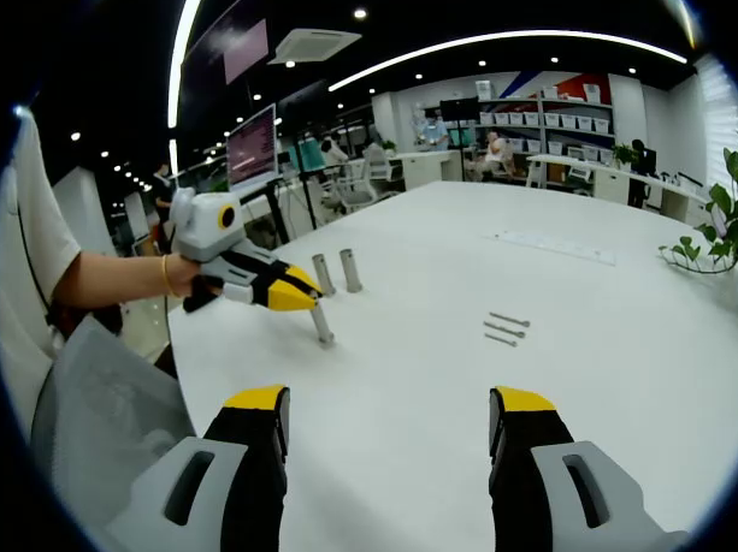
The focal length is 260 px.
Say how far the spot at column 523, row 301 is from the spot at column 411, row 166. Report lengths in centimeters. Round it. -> They're about 355 centimeters apart.
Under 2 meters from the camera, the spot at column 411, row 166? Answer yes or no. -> No.
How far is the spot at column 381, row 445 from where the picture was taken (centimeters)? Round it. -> It's roughly 17 centimeters from the lens.
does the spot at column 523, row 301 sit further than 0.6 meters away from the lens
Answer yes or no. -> No.
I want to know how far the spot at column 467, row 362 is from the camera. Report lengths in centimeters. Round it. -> I'd estimate 23 centimeters.
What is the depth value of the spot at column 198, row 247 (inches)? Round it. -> 9 inches, roughly.
